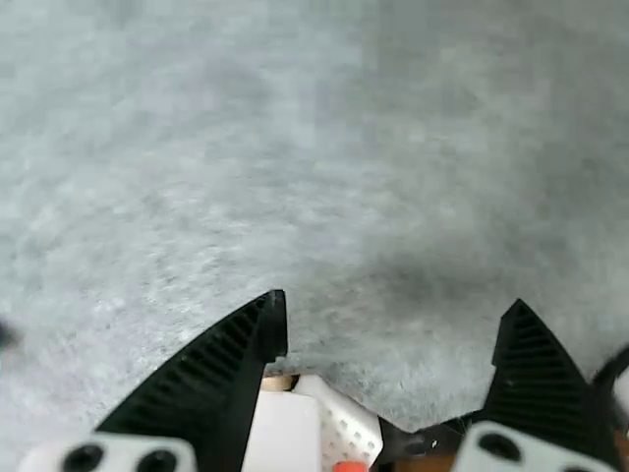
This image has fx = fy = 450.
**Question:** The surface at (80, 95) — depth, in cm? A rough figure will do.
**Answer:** 16

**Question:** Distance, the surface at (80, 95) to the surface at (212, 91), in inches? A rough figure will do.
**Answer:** 2

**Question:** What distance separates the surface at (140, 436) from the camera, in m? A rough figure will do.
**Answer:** 0.08

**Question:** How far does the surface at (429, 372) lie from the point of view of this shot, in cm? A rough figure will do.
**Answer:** 22

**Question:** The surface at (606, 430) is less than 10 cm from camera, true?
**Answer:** Yes

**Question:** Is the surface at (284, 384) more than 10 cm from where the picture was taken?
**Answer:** Yes

